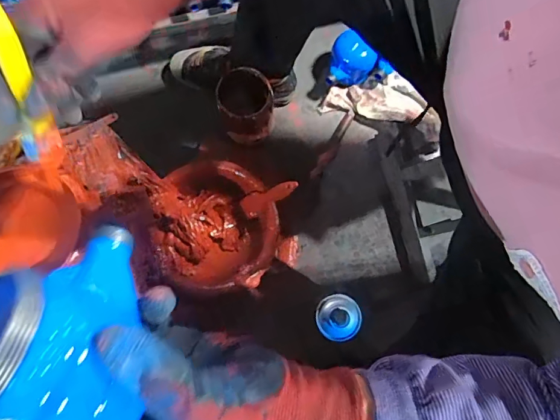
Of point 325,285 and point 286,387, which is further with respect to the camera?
point 325,285

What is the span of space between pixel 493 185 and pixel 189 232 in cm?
51.9

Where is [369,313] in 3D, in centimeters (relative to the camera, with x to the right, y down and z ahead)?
(16.0, 18.5, 76.8)

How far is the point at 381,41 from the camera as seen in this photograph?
18.90 inches

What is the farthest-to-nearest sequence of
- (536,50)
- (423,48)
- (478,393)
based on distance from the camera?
1. (423,48)
2. (478,393)
3. (536,50)

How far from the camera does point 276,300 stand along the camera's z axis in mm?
780

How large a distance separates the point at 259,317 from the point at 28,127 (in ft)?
1.697

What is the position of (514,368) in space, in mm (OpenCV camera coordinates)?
(164, 111, 299)

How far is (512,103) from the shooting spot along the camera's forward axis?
27.9 cm

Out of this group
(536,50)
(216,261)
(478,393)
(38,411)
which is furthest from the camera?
(216,261)

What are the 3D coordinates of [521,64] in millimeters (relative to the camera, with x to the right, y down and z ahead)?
(148, -90, 264)

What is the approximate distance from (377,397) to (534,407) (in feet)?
0.337

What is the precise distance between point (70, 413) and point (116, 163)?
516 millimetres

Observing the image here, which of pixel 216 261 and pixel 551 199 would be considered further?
pixel 216 261

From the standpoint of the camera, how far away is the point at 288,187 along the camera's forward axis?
0.637 m

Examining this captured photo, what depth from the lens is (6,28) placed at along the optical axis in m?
0.287

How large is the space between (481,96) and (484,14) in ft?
0.169

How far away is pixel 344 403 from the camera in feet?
0.787

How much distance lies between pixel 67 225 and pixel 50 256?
39 millimetres

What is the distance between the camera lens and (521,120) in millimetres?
277

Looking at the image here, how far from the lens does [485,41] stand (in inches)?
10.92

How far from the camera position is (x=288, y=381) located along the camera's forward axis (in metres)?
0.231

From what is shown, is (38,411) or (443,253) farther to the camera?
(443,253)
